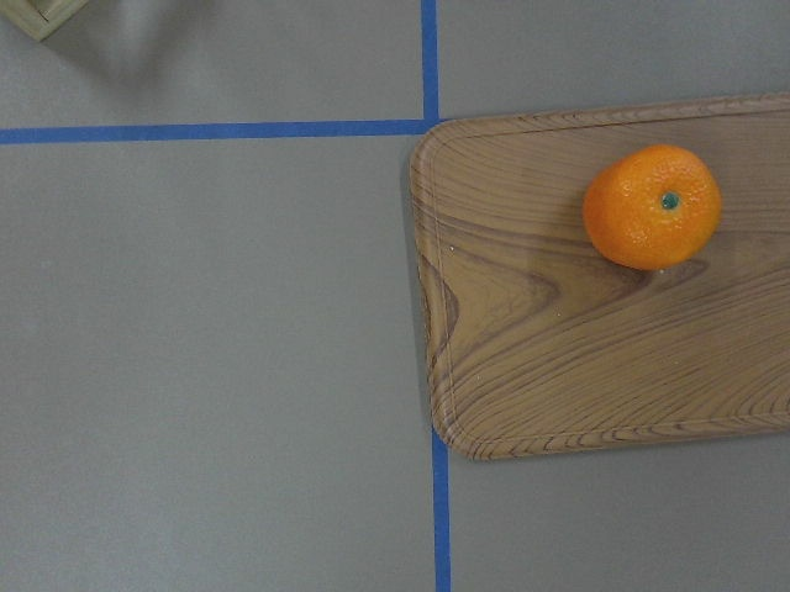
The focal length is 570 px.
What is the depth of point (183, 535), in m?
0.368
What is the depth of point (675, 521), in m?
0.369
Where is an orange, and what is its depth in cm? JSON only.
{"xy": [651, 209], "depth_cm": 31.1}
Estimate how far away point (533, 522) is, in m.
0.369
